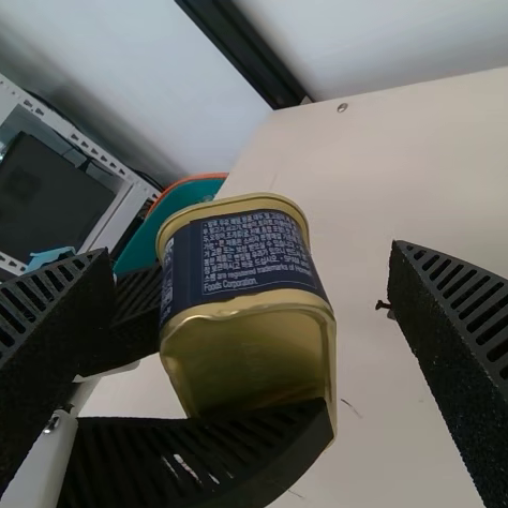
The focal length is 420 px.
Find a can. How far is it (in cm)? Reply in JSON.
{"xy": [249, 322], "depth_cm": 11.6}
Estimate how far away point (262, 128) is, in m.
0.628
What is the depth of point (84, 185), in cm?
115.4
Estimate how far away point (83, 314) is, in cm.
10.2
